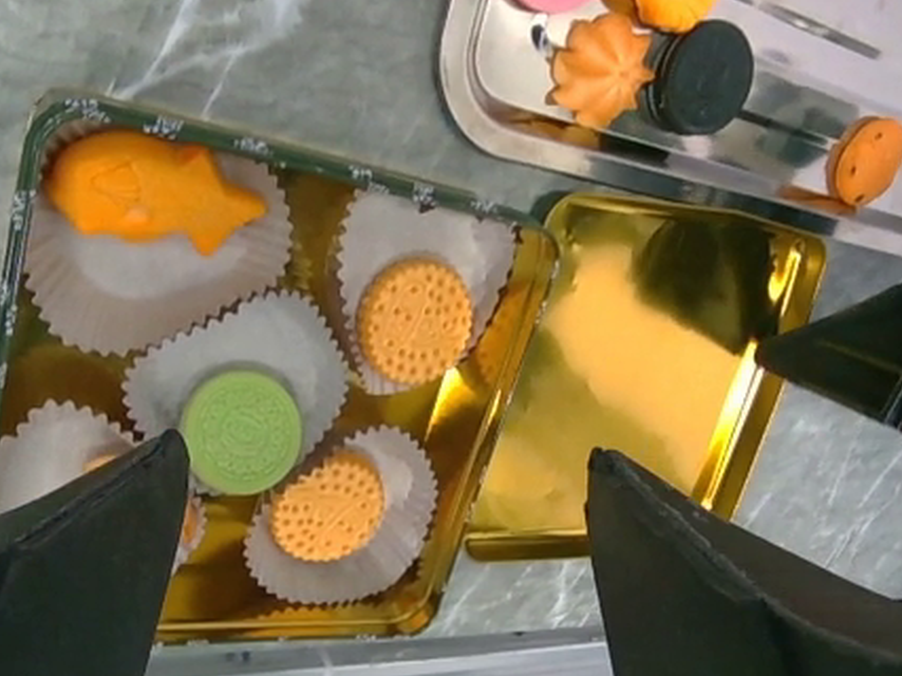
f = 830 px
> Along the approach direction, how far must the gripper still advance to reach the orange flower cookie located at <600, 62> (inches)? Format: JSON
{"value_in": 8.2}
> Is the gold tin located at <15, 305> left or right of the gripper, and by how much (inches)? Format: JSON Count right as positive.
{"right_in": -4.5}
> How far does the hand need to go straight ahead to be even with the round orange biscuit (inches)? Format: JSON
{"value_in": 5.1}
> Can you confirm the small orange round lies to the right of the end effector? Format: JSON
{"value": true}
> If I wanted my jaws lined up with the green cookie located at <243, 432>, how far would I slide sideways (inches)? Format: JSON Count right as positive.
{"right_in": -2.2}
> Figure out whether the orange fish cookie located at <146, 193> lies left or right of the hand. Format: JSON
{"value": "left"}
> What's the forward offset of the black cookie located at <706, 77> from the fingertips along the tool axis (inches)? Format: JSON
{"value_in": 8.8}
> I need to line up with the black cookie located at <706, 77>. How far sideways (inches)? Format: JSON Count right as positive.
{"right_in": 4.7}
